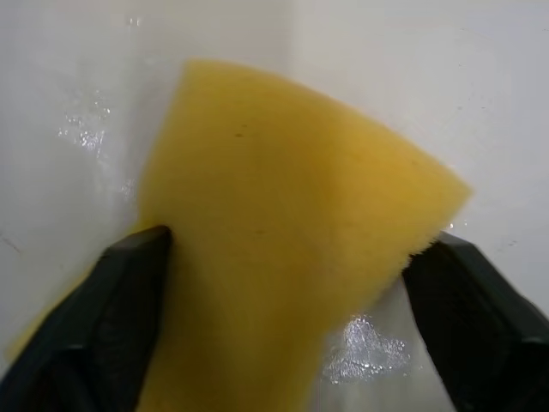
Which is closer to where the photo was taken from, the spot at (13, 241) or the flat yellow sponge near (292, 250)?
The flat yellow sponge near (292, 250)
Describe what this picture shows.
A soft yellow piece of cloth or sponge lies between two black gripper fingers over a glossy whitish surface.
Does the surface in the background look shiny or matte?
Shiny
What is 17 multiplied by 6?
17 multiplied by 6 is 102.
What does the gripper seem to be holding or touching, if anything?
A soft yellow cloth or sponge
